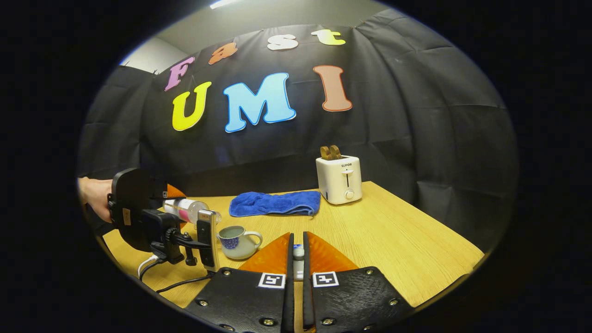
The depth offset of the spot at (398, 84) relative to the spot at (396, 206) is 10.8 cm.
The depth offset of the spot at (225, 75) relative to the spot at (279, 199) is 8.3 cm.
The depth offset of the spot at (311, 138) relative to the spot at (354, 187) is 20.8 cm.
In this image, the depth of the spot at (303, 133) is roughly 63.9 cm.
Measured in 3D, the distance from the spot at (398, 84) to the spot at (396, 206) is 62.4 cm.
The spot at (303, 133) and the spot at (354, 187) are 35.3 cm apart.
